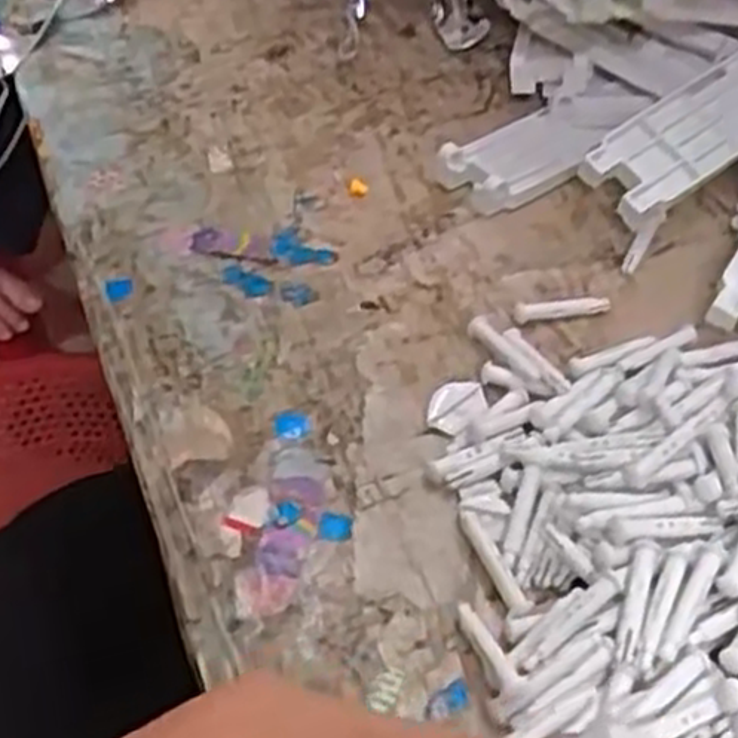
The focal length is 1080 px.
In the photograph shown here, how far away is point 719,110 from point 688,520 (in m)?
0.217

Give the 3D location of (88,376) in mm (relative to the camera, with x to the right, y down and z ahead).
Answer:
(-299, 8, 1159)

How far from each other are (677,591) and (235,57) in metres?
0.358

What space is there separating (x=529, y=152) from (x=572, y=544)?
21.8 cm

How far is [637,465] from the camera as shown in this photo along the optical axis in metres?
0.359

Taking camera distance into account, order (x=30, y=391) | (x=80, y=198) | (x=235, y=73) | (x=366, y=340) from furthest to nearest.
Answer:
(x=30, y=391), (x=235, y=73), (x=80, y=198), (x=366, y=340)

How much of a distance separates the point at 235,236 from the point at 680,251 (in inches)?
7.56

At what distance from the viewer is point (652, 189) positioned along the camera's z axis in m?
0.450

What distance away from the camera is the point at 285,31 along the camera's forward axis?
57.0 centimetres

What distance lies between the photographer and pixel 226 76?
54.0 centimetres

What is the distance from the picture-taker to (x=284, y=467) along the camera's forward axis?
14.84 inches

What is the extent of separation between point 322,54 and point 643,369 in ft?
0.829

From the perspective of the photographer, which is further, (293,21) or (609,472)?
(293,21)

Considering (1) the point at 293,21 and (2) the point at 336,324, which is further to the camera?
(1) the point at 293,21

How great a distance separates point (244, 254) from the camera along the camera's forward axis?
0.449m

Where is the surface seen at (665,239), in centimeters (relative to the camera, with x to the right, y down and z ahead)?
(13.0, -5.7, 47.1)

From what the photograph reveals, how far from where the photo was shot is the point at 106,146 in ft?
1.614

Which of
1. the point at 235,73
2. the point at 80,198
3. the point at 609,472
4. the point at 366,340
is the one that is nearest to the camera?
the point at 609,472

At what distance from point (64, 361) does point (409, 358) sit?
31.50 inches

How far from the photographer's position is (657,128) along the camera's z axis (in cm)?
47.1

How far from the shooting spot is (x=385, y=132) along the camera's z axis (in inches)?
20.33

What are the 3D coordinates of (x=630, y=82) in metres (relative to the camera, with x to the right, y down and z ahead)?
(0.125, -0.137, 0.516)
